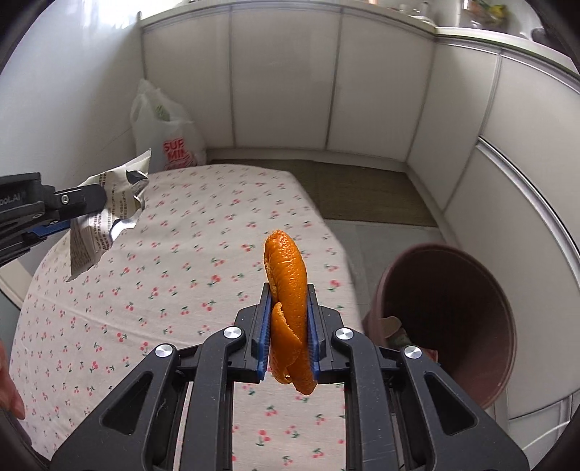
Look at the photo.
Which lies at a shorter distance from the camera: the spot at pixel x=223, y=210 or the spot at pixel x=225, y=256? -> The spot at pixel x=225, y=256.
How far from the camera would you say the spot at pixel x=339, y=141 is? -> The depth is 88.8 centimeters.
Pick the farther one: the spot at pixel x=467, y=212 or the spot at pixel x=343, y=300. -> The spot at pixel x=467, y=212, I'd say.
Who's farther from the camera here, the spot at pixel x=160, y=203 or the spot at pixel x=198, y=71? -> Farther: the spot at pixel x=198, y=71
